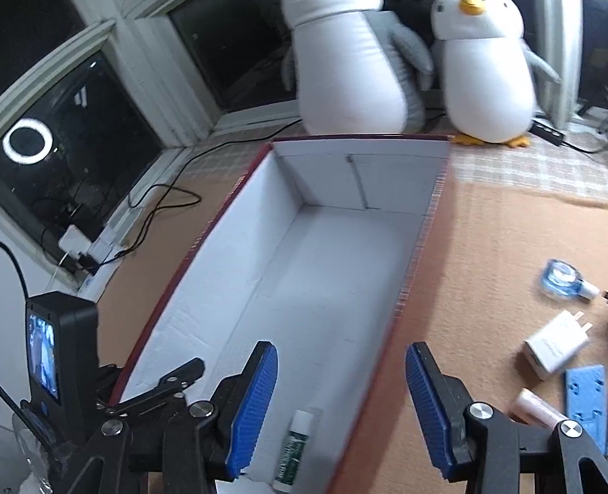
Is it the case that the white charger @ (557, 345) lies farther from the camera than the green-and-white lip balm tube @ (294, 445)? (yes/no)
No.
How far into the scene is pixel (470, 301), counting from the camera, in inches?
~9.6 inches.
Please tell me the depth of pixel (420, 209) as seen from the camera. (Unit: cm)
~31.4 centimetres.
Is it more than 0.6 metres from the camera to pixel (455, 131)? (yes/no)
No.
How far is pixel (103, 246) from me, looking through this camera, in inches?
~19.0 inches.
